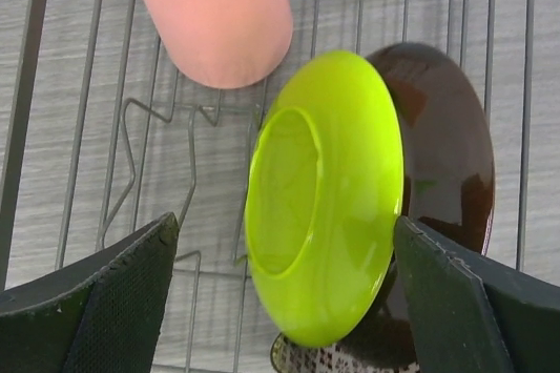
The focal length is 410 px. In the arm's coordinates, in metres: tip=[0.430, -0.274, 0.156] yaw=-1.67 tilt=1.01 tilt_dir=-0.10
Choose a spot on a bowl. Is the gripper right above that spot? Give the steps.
Bowl: pixel (320, 372)
Spot straight below the gripper: (291, 227)
Error right in the image ≈ 0.012 m
Error up in the image ≈ -0.064 m
Image right, in the arm's axes = (cos(yaw), sin(yaw)) = (cos(-1.67), sin(-1.67)) = (-0.099, -0.995)
Image up, in the arm's axes = (-sin(yaw), cos(yaw)) = (0.995, -0.099)
Move = error right * image right + error up * image up = 0.012 * (-0.099, -0.995) + (-0.064) * (0.995, -0.099) = (-0.065, -0.006) m
Goal = tip + move = (0.430, -0.274) + (-0.065, -0.006) = (0.365, -0.280) m
Distance to move = sqrt((-0.065)^2 + (-0.006)^2) = 0.065 m
Lined up (within 0.02 m)? 0.065 >= 0.02, so no
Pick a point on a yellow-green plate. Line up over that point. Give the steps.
Yellow-green plate: pixel (323, 207)
Spot straight below the gripper: (291, 227)
Error right in the image ≈ 0.012 m
Error up in the image ≈ 0.007 m
Image right, in the arm's axes = (cos(yaw), sin(yaw)) = (cos(-1.67), sin(-1.67)) = (-0.099, -0.995)
Image up, in the arm's axes = (-sin(yaw), cos(yaw)) = (0.995, -0.099)
Move = error right * image right + error up * image up = 0.012 * (-0.099, -0.995) + 0.007 * (0.995, -0.099) = (0.006, -0.013) m
Goal = tip + move = (0.430, -0.274) + (0.006, -0.013) = (0.436, -0.287) m
Distance to move = sqrt(0.006^2 + (-0.013)^2) = 0.014 m
Already lined up (within 0.02 m)? 0.014 < 0.02, so yes
